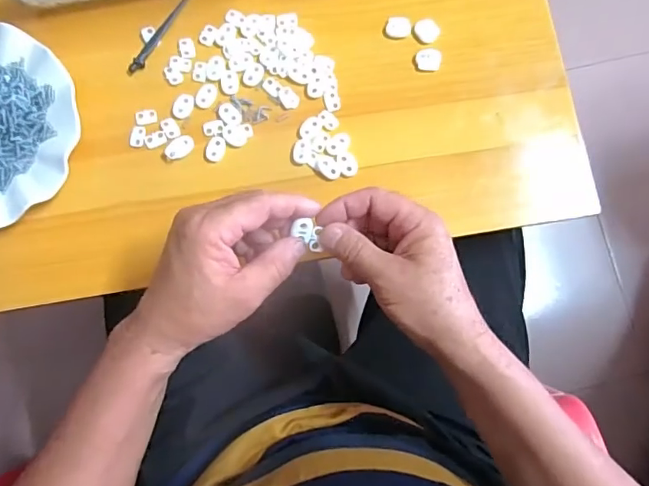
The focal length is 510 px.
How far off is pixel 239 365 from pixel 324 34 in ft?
1.065

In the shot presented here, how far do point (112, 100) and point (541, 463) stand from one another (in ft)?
1.456

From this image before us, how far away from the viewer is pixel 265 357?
0.502 meters

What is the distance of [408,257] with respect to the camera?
1.116 feet

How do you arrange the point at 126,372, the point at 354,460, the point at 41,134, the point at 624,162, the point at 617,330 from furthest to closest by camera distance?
the point at 624,162 > the point at 617,330 > the point at 41,134 > the point at 354,460 > the point at 126,372

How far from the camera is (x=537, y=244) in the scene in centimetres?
102.2

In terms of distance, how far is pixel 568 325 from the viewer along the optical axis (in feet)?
3.293

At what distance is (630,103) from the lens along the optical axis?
1.060 m

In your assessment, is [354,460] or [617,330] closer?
[354,460]

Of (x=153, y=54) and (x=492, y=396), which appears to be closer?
(x=492, y=396)

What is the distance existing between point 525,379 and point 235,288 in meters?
0.196

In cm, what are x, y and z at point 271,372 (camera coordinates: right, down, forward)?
(-5.2, 12.8, 50.2)

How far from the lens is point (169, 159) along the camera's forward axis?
44.4cm

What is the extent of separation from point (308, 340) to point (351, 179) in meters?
0.171

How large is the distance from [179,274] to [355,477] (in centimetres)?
19.5

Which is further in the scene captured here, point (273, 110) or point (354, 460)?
point (273, 110)

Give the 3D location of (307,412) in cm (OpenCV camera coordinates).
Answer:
(-1.7, 16.2, 48.5)

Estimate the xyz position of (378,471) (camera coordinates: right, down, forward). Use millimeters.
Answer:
(40, 171, 379)

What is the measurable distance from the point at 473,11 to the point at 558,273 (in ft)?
2.244

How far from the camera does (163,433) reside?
462mm

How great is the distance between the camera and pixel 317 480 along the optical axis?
36.6cm

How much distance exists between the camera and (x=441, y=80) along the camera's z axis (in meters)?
0.467

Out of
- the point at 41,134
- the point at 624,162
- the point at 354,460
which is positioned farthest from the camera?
the point at 624,162
